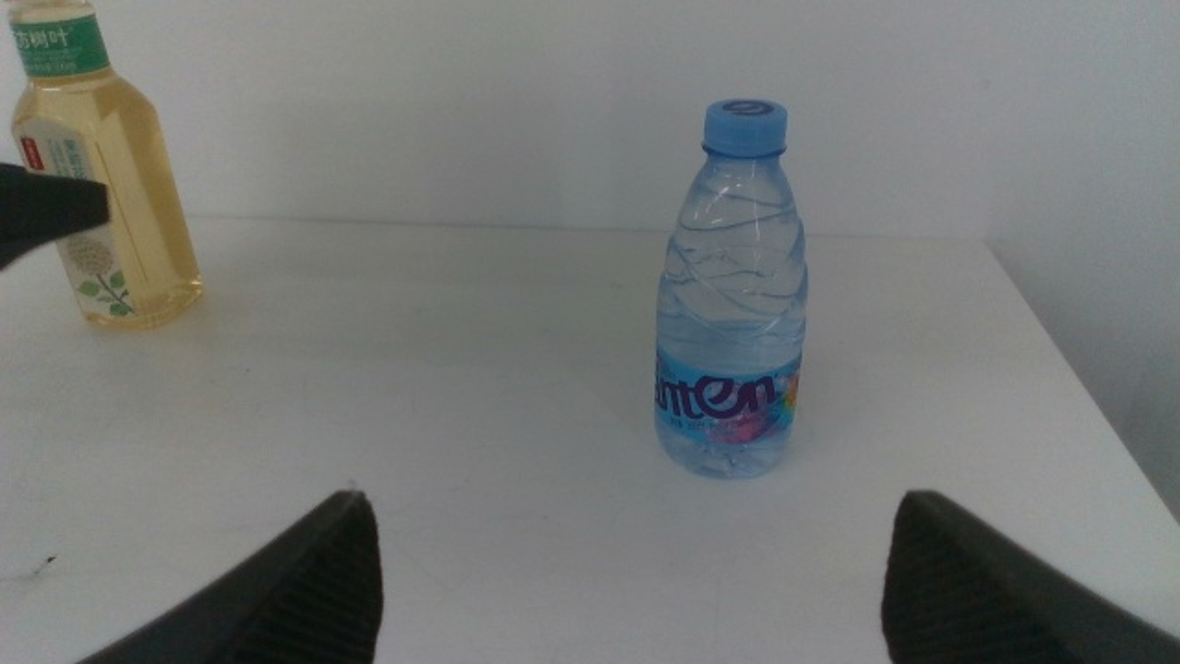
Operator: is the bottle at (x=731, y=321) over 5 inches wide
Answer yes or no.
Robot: No.
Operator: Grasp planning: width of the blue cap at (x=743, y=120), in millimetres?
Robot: About 30 millimetres.
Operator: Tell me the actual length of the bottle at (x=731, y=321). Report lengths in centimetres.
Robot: About 16.5 centimetres.
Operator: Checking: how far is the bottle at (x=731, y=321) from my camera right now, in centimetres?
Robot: About 34.4 centimetres.
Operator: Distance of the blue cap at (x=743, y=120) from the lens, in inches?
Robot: About 12.3 inches.
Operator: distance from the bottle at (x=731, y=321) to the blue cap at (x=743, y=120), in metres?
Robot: About 0.081 metres.
